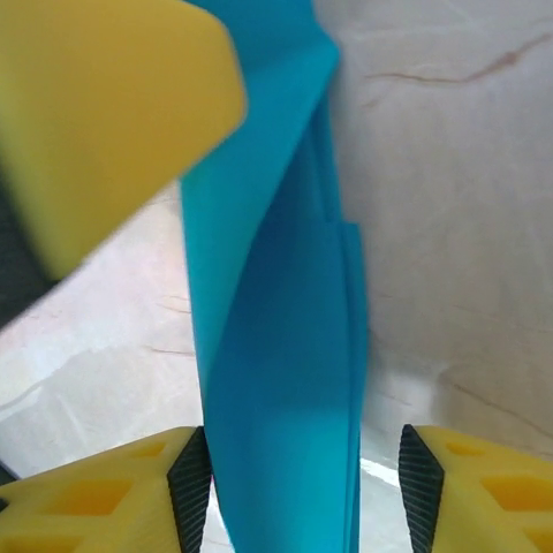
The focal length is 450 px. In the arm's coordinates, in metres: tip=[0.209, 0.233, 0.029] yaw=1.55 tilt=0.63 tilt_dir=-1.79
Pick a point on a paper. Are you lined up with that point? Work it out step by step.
Paper: pixel (279, 346)
Going straight down, the gripper lands at: (341, 411)
Error right in the image: about -0.015 m
Error up in the image: about 0.014 m
Image right, in the arm's axes = (cos(yaw), sin(yaw)) = (cos(1.55), sin(1.55)) = (0.021, 1.000)
Image up, in the arm's axes = (-sin(yaw), cos(yaw)) = (-1.000, 0.021)
Move = error right * image right + error up * image up = -0.015 * (0.021, 1.000) + 0.014 * (-1.000, 0.021) = (-0.014, -0.015) m
New position = tip + move = (0.209, 0.233) + (-0.014, -0.015) = (0.195, 0.218) m
Length of the move = sqrt((-0.014)^2 + (-0.015)^2) = 0.021 m
Lined up (within 0.02 m)? 0.021 >= 0.02, so no
